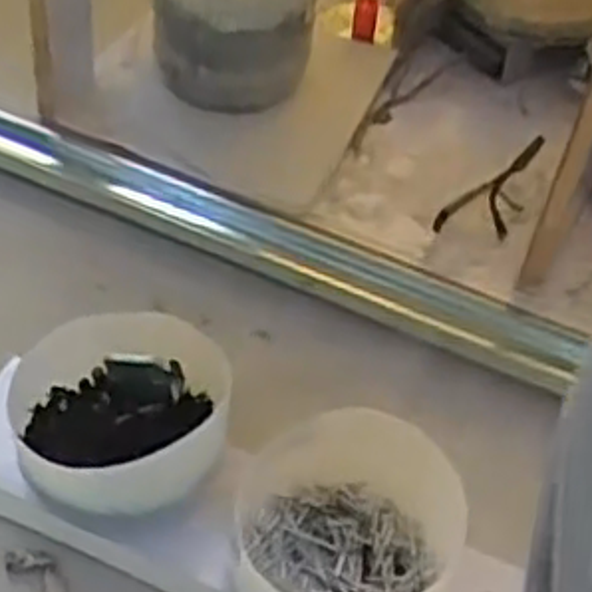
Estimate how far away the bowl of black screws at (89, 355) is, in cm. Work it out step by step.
Edge pixels: (6, 405), (230, 405)
Actual size ≈ 15.9 cm
Size in the image = 230 - 6 = 224 px
Focal length ≈ 1180 px
Distance from the camera = focal length × actual size / size in the image = 1180 × 15.9 / 224 = 83.8 cm
